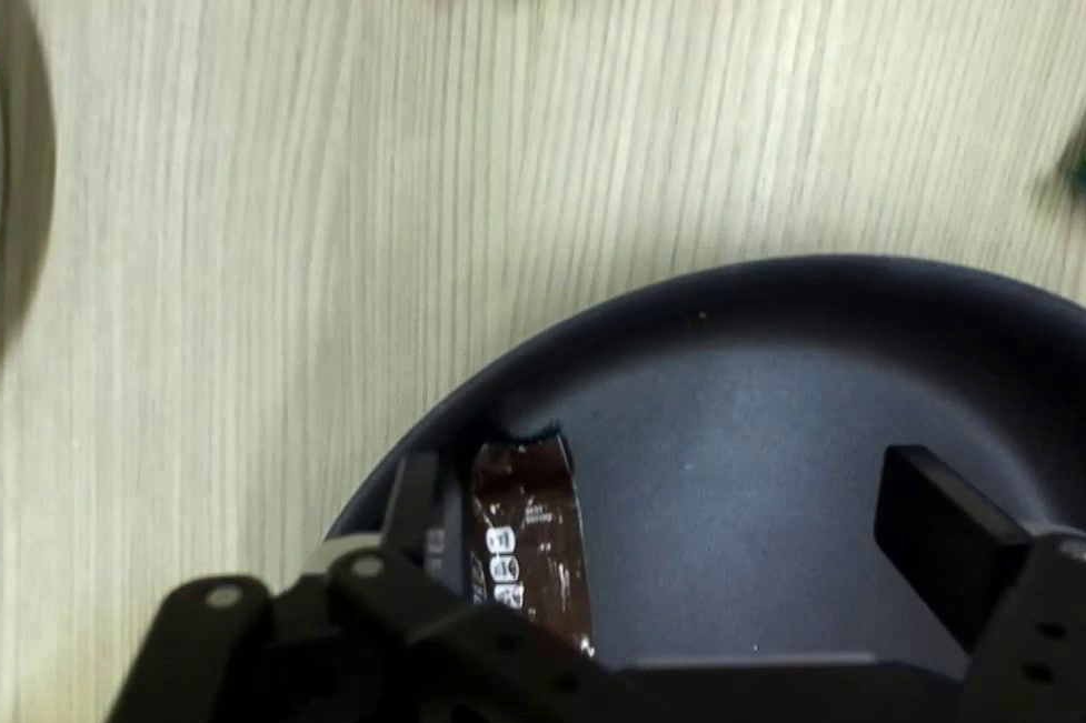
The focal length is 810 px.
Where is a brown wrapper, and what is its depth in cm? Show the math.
Pixel: (528, 545)
Edge pixels: (471, 557), (582, 544)
Size in pixels = √((582 - 471)² + (557 - 544)²) = 112 px
True size ≈ 3.2 cm
Depth = focal length × true size / size in pixels = 810 × 3.2 / 112 = 23.1 cm
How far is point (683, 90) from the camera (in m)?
0.232
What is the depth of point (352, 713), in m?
0.111
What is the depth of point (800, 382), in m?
0.247
